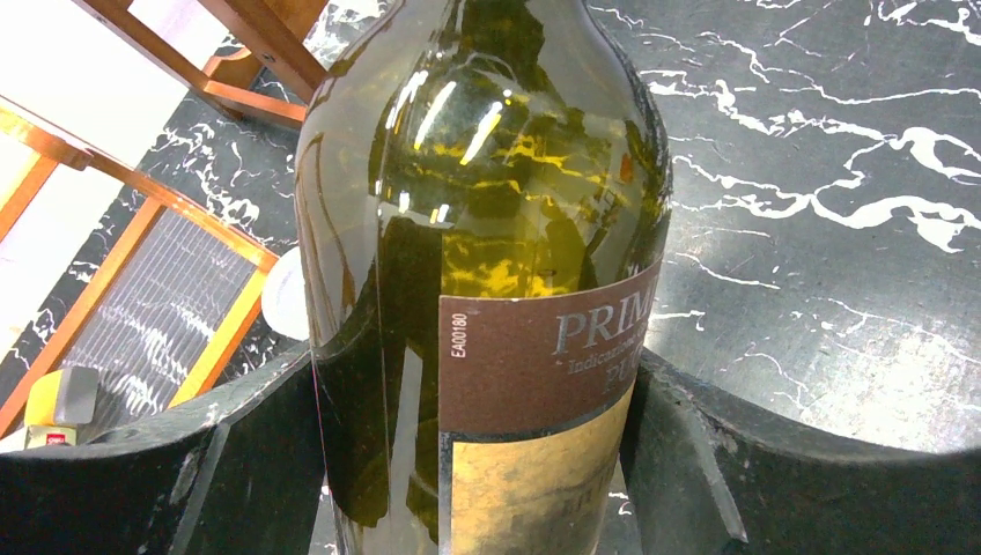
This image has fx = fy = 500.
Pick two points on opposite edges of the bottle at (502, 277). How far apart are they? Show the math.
Real size ~ 6.1 cm
Edge pixels: (305, 277), (655, 277)
Size in the image = 655 - 305 = 350 px
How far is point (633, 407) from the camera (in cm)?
12.3
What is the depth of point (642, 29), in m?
0.340
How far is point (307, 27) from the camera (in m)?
0.276
